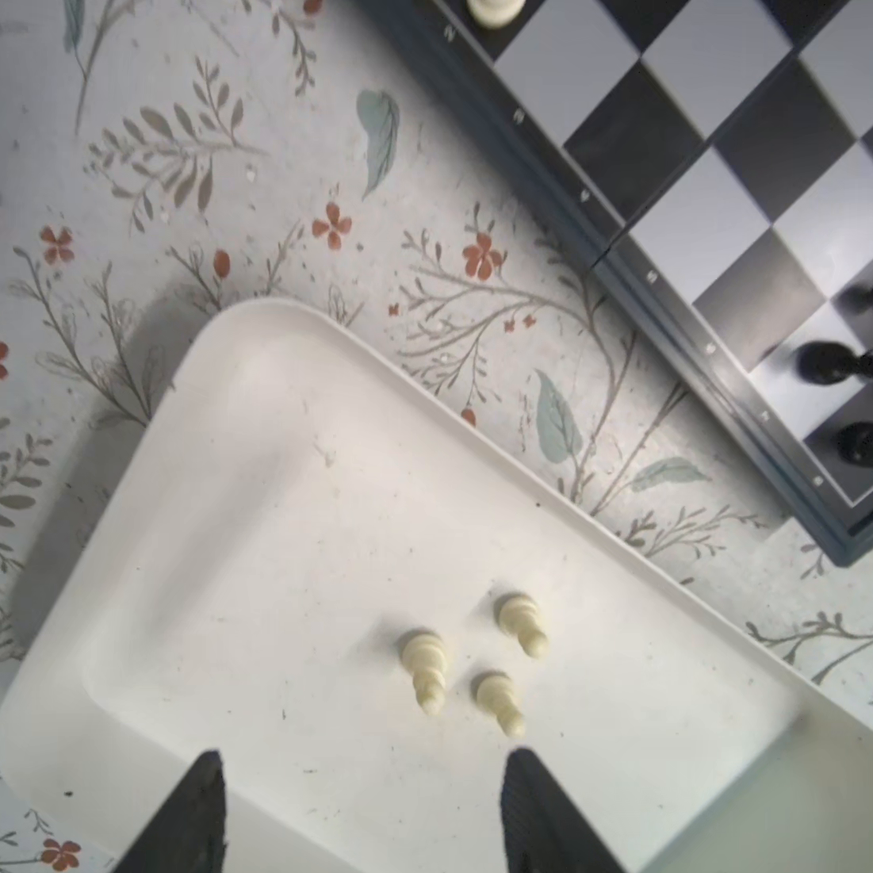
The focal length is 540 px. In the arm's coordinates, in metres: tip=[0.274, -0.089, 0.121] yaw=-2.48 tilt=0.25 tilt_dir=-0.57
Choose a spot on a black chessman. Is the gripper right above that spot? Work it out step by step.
Black chessman: at (871, 444)
Spot straight below the gripper: (380, 554)
Gap right in the picture ≈ 0.146 m
Gap up in the picture ≈ 0.044 m
Picture right, in the arm's axes = (cos(yaw), sin(yaw)) = (cos(-2.48), sin(-2.48)) = (-0.789, -0.614)
Picture up, in the arm's axes = (-sin(yaw), cos(yaw)) = (0.614, -0.789)
Move = gap right * picture right + gap up * picture up = 0.146 * (-0.789, -0.614) + 0.044 * (0.614, -0.789) = (-0.088, -0.124) m
Goal = tip + move = (0.274, -0.089) + (-0.088, -0.124) = (0.186, -0.213) m
Length of the move = sqrt((-0.088)^2 + (-0.124)^2) = 0.152 m
Lined up (within 0.02 m)? 0.152 >= 0.02, so no
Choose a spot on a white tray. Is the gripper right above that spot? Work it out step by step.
White tray: at (316, 517)
Spot straight below the gripper: (380, 554)
Gap right in the picture ≈ -0.023 m
Gap up in the picture ≈ 0.013 m
Picture right, in the arm's axes = (cos(yaw), sin(yaw)) = (cos(-2.48), sin(-2.48)) = (-0.789, -0.614)
Picture up, in the arm's axes = (-sin(yaw), cos(yaw)) = (0.614, -0.789)
Move = gap right * picture right + gap up * picture up = -0.023 * (-0.789, -0.614) + 0.013 * (0.614, -0.789) = (0.026, 0.004) m
Goal = tip + move = (0.274, -0.089) + (0.026, 0.004) = (0.300, -0.085) m
Length of the move = sqrt(0.026^2 + 0.004^2) = 0.026 m
Lined up (within 0.02 m)? 0.026 >= 0.02, so no
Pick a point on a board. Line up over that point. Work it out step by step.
Board: at (760, 153)
Spot straight below the gripper: (380, 554)
Gap right in the picture ≈ 0.104 m
Gap up in the picture ≈ 0.118 m
Picture right, in the arm's axes = (cos(yaw), sin(yaw)) = (cos(-2.48), sin(-2.48)) = (-0.789, -0.614)
Picture up, in the arm's axes = (-sin(yaw), cos(yaw)) = (0.614, -0.789)
Move = gap right * picture right + gap up * picture up = 0.104 * (-0.789, -0.614) + 0.118 * (0.614, -0.789) = (-0.010, -0.157) m
Goal = tip + move = (0.274, -0.089) + (-0.010, -0.157) = (0.264, -0.246) m
Length of the move = sqrt((-0.010)^2 + (-0.157)^2) = 0.157 m
Lined up to begin with (within 0.02 m)? 0.157 >= 0.02, so no
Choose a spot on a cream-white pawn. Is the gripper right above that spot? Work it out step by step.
Cream-white pawn: at (422, 652)
Spot straight below the gripper: (380, 554)
Gap right in the picture ≈ 0.016 m
Gap up in the picture ≈ -0.033 m
Picture right, in the arm's axes = (cos(yaw), sin(yaw)) = (cos(-2.48), sin(-2.48)) = (-0.789, -0.614)
Picture up, in the arm's axes = (-sin(yaw), cos(yaw)) = (0.614, -0.789)
Move = gap right * picture right + gap up * picture up = 0.016 * (-0.789, -0.614) + (-0.033) * (0.614, -0.789) = (-0.033, 0.016) m
Goal = tip + move = (0.274, -0.089) + (-0.033, 0.016) = (0.241, -0.073) m
Length of the move = sqrt((-0.033)^2 + 0.016^2) = 0.037 m
Lined up (within 0.02 m)? 0.037 >= 0.02, so no
